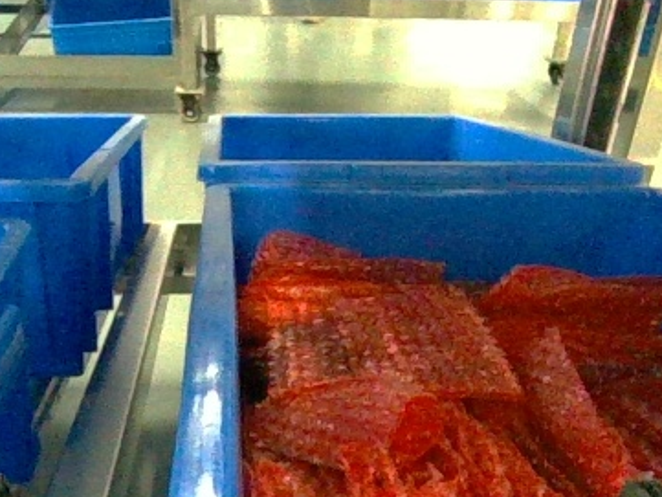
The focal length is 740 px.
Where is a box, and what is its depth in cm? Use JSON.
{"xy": [321, 147], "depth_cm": 99.6}
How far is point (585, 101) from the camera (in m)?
0.822
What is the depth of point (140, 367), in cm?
61.7
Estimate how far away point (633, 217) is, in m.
0.586
